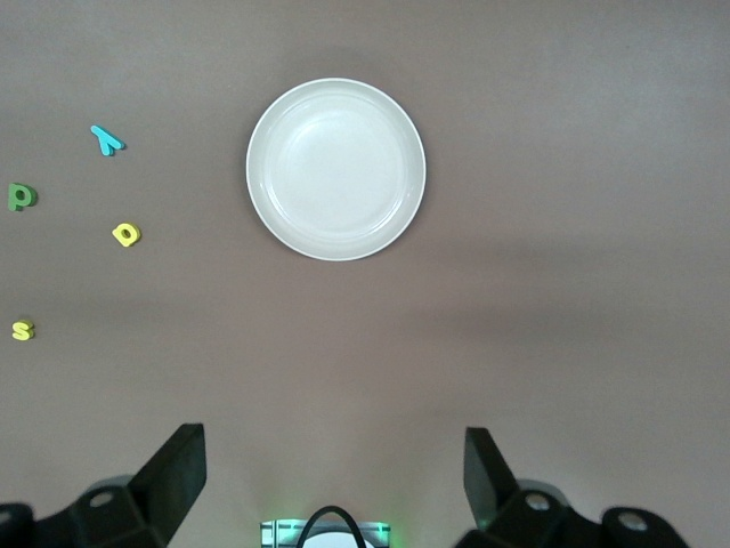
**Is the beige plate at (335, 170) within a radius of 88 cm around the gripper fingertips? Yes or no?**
Yes

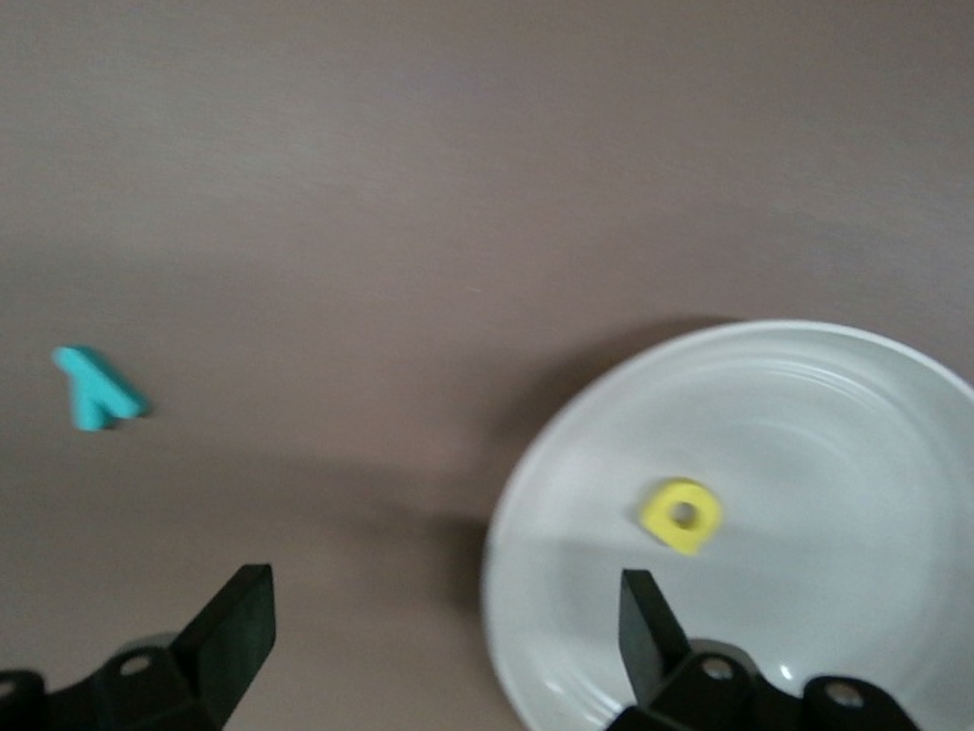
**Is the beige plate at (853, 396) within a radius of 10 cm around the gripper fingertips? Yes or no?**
No

